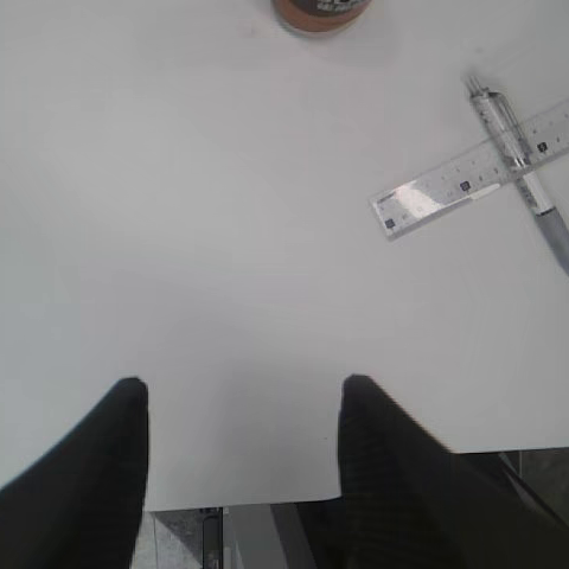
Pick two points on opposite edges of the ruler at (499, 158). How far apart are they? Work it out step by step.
Actual size ≈ 2.8 cm
Edge pixels: (489, 139), (510, 180)
Size in the image = √((510 − 489)² + (180 − 139)²) = 46 px
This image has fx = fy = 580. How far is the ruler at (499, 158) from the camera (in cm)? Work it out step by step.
Distance = focal length × actual size ÷ size in the image = 580 × 2.8 ÷ 46 = 35.3 cm
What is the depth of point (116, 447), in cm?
9.3
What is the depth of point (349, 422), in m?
0.110
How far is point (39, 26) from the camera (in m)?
0.337
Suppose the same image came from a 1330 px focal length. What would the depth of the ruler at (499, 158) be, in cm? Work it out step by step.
Distance = focal length × actual size ÷ size in the image = 1330 × 2.8 ÷ 46 = 81.0 cm
